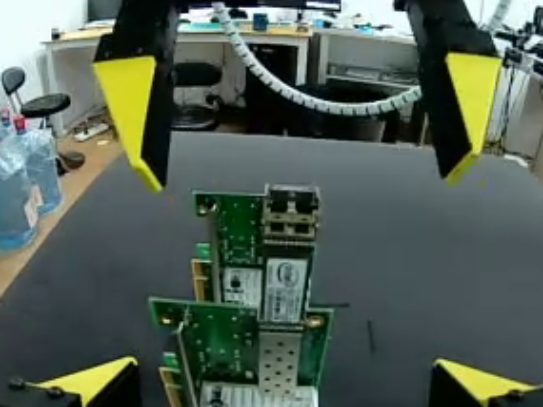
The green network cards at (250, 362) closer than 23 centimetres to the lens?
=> Yes.
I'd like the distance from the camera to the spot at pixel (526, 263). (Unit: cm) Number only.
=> 38.8
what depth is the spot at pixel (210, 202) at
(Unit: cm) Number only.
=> 20.4
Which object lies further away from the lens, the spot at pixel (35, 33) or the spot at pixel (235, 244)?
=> spot at pixel (35, 33)
